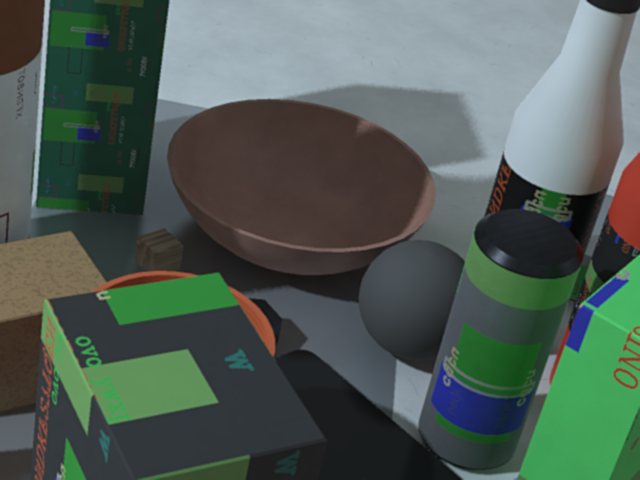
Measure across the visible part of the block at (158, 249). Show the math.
True span ~ 2.7 cm
Opposite edges: (136, 250), (182, 249)
Span in pixels = sqrt((182 - 136)**2 + (250 - 249)**2) = 46 px
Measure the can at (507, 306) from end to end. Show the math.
True span ~ 13.9 cm
Opposite edges: (455, 465), (539, 213)
Span in pixels = sqrt((539 - 455)**2 + (465 - 213)**2) = 266 px
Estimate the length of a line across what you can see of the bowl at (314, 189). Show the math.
True span ~ 15.7 cm
Opposite edges: (169, 169), (433, 206)
Span in pixels = sqrt((433 - 169)**2 + (206 - 169)**2) = 267 px
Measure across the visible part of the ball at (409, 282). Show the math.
True span ~ 6.3 cm
Opposite edges: (389, 352), (422, 240)
Span in pixels = sqrt((422 - 389)**2 + (352 - 240)**2) = 117 px
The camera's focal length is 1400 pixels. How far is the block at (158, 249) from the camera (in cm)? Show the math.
Distance = focal length * true span / span in pixels = 1400 * 2.7 / 46 = 82.2 cm
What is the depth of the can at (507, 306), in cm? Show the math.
Distance = focal length * true span / span in pixels = 1400 * 13.9 / 266 = 73.2 cm
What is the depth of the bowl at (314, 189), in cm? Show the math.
Distance = focal length * true span / span in pixels = 1400 * 15.7 / 267 = 82.3 cm
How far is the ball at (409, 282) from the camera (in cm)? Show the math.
Distance = focal length * true span / span in pixels = 1400 * 6.3 / 117 = 75.4 cm
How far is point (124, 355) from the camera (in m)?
0.490
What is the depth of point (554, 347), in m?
0.819
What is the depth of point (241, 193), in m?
0.882
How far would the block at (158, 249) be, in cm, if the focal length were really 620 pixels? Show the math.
Distance = focal length * true span / span in pixels = 620 * 2.7 / 46 = 36.4 cm
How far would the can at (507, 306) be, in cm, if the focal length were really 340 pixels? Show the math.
Distance = focal length * true span / span in pixels = 340 * 13.9 / 266 = 17.8 cm
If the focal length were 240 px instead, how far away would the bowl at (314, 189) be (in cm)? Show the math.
Distance = focal length * true span / span in pixels = 240 * 15.7 / 267 = 14.1 cm
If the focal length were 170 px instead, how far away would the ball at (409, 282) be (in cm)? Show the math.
Distance = focal length * true span / span in pixels = 170 * 6.3 / 117 = 9.2 cm
